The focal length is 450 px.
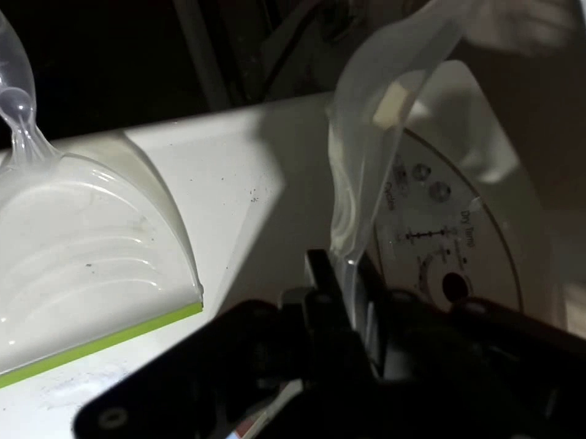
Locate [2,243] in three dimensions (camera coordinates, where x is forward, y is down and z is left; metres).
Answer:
(0.387, 0.022, 0.262)

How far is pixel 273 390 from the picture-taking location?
0.126m

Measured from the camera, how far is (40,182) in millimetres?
397

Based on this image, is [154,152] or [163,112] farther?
[163,112]

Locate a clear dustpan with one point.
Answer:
(78,256)

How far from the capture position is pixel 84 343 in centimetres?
41.0

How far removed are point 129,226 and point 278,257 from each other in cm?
16.5

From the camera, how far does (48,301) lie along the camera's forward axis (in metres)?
0.400

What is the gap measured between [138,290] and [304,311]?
35.1 centimetres

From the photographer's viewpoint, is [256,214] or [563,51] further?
[563,51]

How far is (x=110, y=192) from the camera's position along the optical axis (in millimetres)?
425

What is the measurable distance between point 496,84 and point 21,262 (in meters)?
0.680

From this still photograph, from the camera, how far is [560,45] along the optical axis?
2.001 ft

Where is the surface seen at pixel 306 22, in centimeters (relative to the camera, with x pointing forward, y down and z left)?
(105.0, -45.7, -2.9)

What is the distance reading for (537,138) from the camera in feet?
2.231

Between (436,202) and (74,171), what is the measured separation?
1.172ft

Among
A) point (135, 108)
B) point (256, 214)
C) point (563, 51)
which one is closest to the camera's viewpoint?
point (256, 214)

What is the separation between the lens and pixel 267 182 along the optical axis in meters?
0.496

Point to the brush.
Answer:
[376,103]
